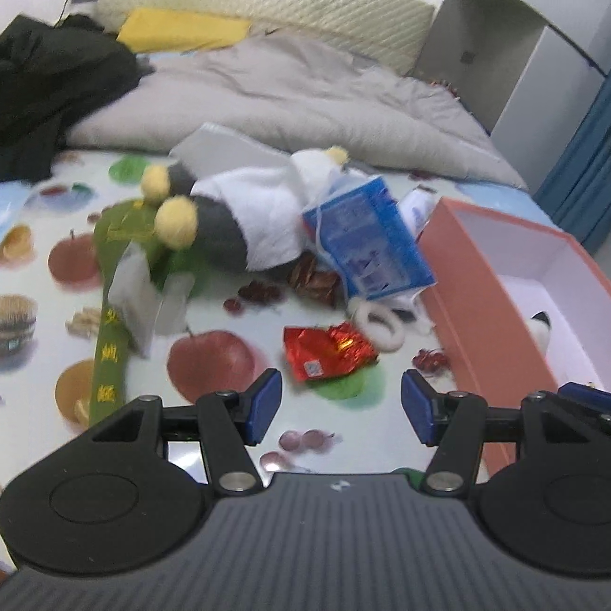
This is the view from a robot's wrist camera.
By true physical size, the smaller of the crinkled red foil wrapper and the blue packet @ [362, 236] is the crinkled red foil wrapper.
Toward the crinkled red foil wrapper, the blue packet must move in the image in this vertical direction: down.
